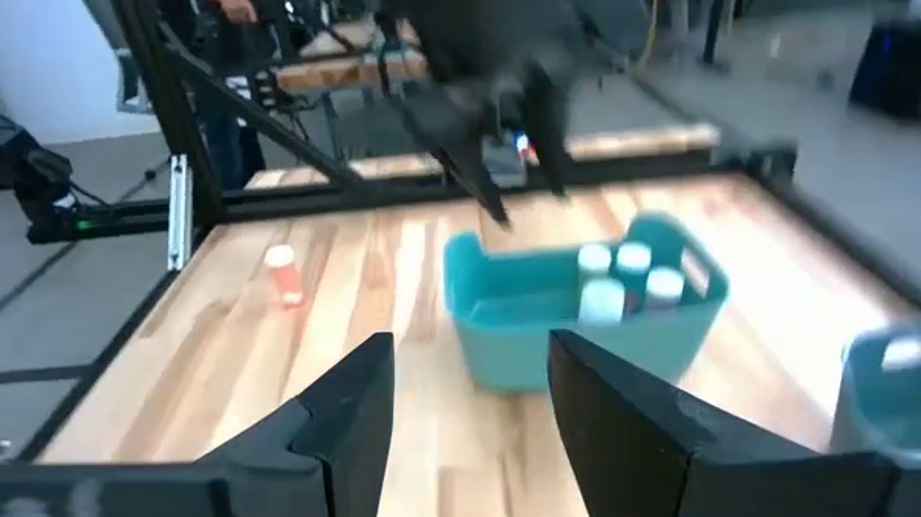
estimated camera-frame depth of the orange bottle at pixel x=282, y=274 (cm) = 49.9
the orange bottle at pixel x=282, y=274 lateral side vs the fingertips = left
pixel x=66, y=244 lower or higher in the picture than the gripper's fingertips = higher
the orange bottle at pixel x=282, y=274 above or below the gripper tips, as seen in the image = above
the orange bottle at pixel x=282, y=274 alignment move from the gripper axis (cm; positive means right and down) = -16.4, 12.2
